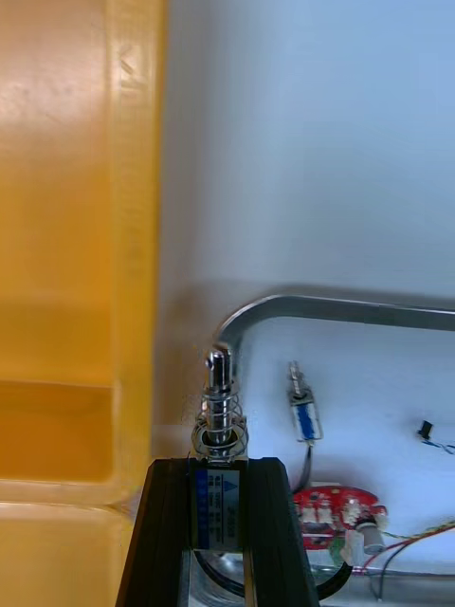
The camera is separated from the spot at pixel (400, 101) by 17.7 centimetres.
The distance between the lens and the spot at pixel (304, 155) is 18.4 centimetres.
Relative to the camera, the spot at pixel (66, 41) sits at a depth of 16.1 centimetres.
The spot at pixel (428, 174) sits 19.0 centimetres from the camera.
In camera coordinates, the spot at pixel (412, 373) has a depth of 23.2 centimetres.
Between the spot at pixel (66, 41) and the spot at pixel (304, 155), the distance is 11.9 centimetres.
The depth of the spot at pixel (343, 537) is 27.7 centimetres.
